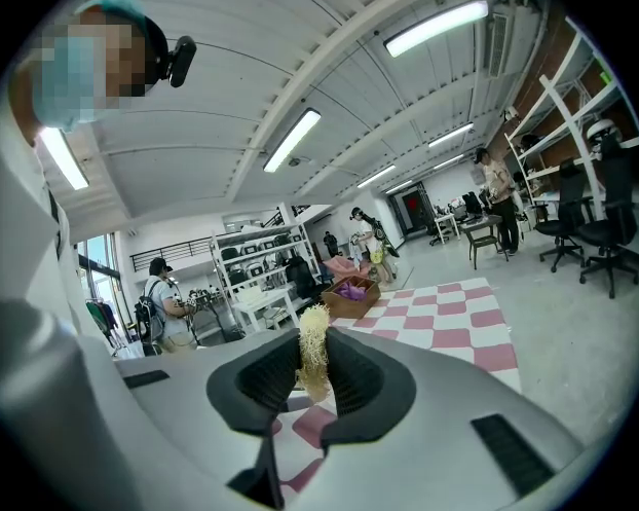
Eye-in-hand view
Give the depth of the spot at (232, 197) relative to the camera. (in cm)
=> Roughly 285.6 cm.
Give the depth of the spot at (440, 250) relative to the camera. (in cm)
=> Roughly 352.2 cm.
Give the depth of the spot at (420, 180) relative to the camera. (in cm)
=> Roughly 463.4 cm.
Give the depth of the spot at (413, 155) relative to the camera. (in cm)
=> Roughly 367.7 cm.
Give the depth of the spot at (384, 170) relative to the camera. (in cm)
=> Roughly 365.3 cm.
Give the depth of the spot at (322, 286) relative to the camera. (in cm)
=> Roughly 295.6 cm.
